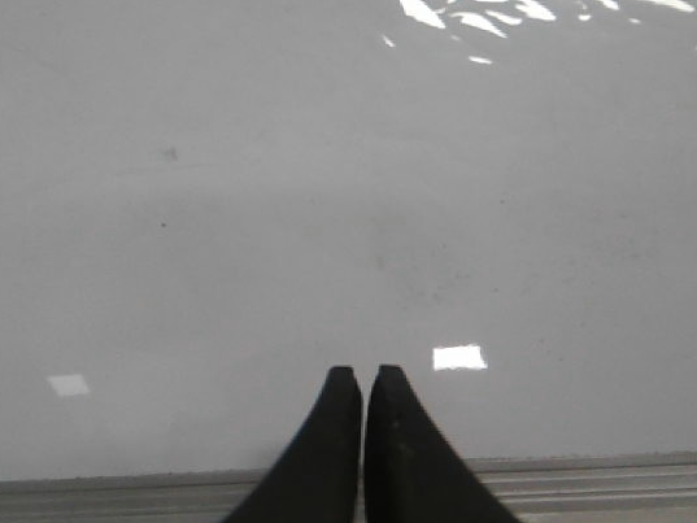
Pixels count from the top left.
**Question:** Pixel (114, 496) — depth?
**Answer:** 153mm

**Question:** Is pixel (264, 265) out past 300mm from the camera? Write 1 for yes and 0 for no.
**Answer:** 0

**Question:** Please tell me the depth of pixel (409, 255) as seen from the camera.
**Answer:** 153mm

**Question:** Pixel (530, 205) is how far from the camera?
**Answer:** 150mm

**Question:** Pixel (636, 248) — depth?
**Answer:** 148mm

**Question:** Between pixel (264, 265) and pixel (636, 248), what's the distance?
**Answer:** 88mm

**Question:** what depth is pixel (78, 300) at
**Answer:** 159mm

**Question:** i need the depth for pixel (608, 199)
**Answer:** 149mm

